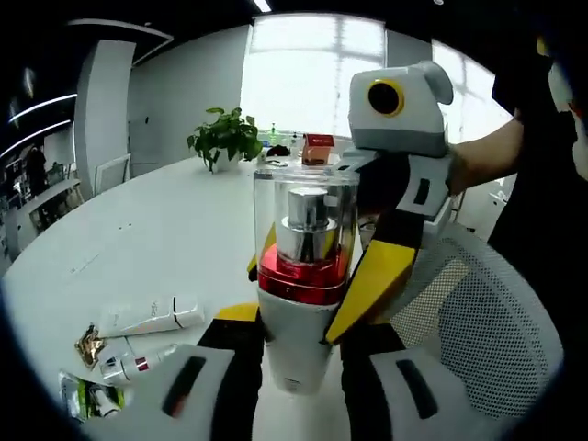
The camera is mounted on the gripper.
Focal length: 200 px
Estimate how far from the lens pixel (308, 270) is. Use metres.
The depth is 0.072 metres.
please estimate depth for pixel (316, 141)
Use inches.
Close to 45.7 inches.
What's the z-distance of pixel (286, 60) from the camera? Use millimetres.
Maybe 1827 millimetres.
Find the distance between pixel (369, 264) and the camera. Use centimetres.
It's roughly 7.6 centimetres from the lens.
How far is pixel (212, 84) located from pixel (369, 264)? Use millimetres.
Somewhere around 2917 millimetres.
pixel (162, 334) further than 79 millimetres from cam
yes
